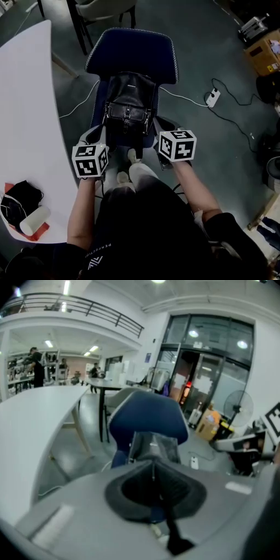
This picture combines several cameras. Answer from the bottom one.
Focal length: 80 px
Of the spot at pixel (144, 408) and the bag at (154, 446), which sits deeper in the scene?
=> The spot at pixel (144, 408) sits farther back.
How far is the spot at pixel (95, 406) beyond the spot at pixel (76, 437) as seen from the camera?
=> My estimate is 1.08 meters.
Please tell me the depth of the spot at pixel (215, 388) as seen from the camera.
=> I'd estimate 1.87 meters.
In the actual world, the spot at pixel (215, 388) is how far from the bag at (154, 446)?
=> About 2.96 meters.
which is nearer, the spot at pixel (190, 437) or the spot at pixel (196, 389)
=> The spot at pixel (190, 437) is closer to the camera.
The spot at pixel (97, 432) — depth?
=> Roughly 1.27 meters from the viewpoint.
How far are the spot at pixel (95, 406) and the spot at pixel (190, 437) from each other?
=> That's roughly 2.53 meters.
